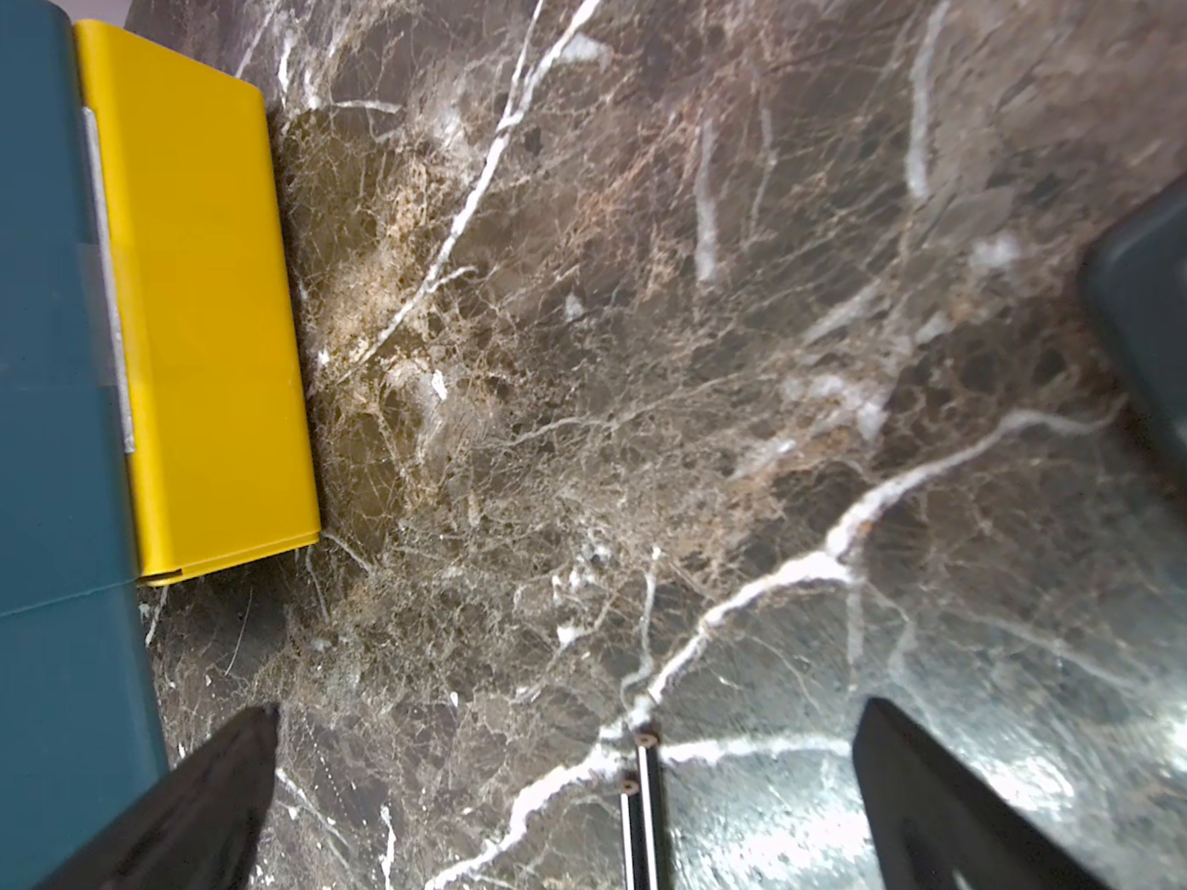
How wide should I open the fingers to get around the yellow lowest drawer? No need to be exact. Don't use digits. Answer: Seven centimetres.
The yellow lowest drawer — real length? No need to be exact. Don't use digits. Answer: Twenty centimetres.
